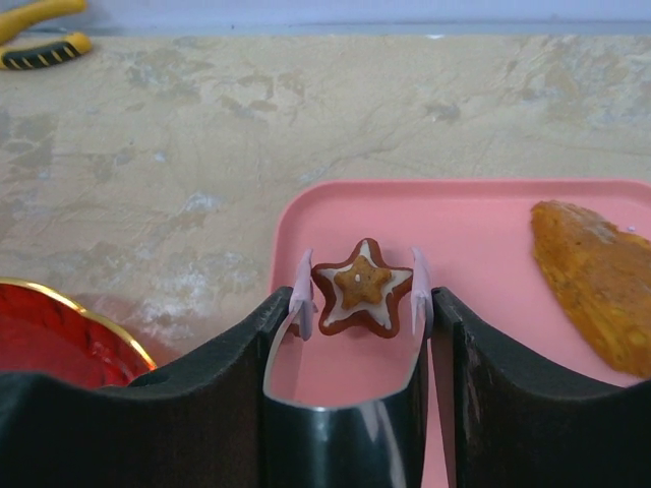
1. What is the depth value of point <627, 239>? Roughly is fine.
Roughly 0.21 m from the viewpoint.
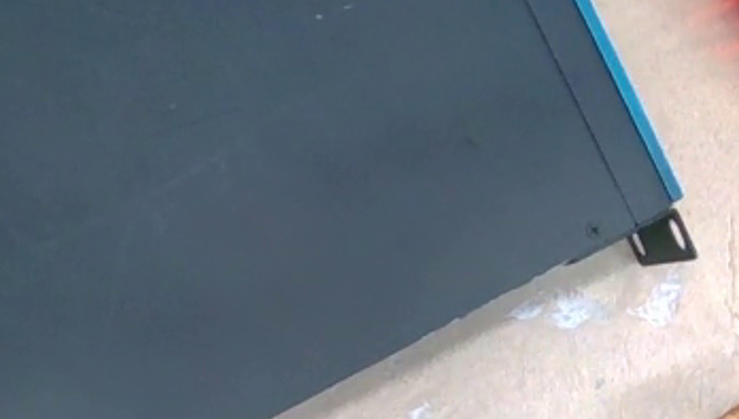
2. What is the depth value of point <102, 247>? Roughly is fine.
Roughly 0.30 m from the viewpoint.
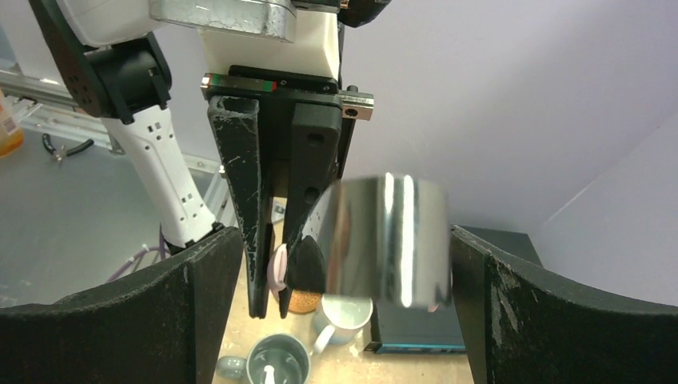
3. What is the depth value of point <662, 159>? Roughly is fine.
Roughly 0.65 m from the viewpoint.
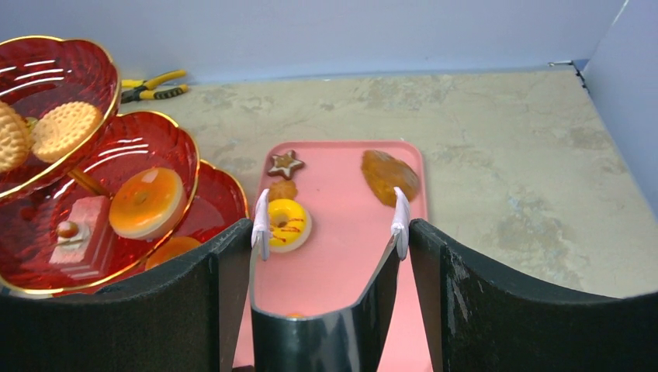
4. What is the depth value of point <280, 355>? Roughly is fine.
Roughly 0.09 m from the viewpoint.
